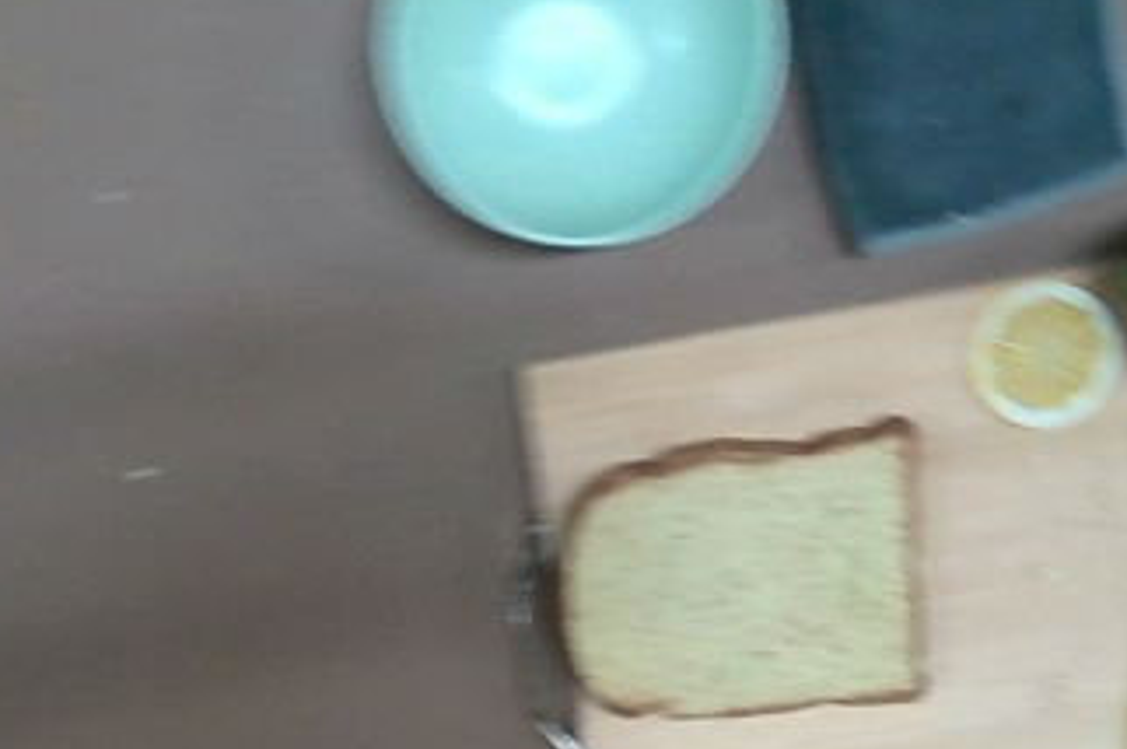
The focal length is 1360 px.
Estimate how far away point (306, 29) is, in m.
0.50
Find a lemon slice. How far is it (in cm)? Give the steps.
Location: (1048, 341)
Opposite edges: (967, 355), (1121, 355)
Apparent size = 1121 − 967 = 154 px
Real size ≈ 6.2 cm
Distance = focal length × real size / apparent size = 1360 × 6.2 / 154 = 54.8 cm
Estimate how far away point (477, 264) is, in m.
0.52
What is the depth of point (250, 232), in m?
0.52
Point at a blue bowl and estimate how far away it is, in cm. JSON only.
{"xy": [582, 19], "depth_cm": 49.6}
